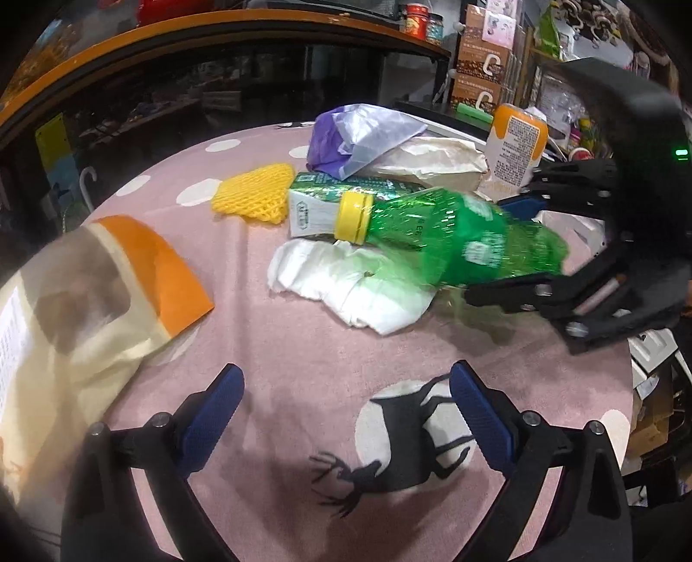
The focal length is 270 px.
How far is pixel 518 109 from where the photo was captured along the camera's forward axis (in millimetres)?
169

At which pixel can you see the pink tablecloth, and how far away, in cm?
[303, 346], 16.2 cm

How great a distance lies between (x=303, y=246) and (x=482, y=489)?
0.21 m

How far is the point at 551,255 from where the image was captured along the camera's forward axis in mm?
141

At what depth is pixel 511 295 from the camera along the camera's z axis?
0.13 metres

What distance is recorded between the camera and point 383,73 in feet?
3.24

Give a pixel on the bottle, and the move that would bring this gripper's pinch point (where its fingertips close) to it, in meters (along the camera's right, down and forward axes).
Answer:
(454, 242), offset (0.058, -0.060, 0.003)

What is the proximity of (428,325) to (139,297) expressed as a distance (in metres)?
0.19

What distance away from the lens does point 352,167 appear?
18.8 centimetres

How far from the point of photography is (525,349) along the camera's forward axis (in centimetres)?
16.1

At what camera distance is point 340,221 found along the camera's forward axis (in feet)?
0.52

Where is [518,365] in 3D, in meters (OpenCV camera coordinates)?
(0.120, 0.052, 0.153)

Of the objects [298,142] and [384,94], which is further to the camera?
[384,94]

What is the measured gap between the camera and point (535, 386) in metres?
0.14

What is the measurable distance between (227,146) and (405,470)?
56.3 centimetres

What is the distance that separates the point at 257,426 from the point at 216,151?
1.602 feet

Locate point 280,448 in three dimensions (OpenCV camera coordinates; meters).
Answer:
(-0.035, 0.083, 0.119)

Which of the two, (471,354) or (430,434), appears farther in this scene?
(471,354)

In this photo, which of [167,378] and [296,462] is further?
[167,378]
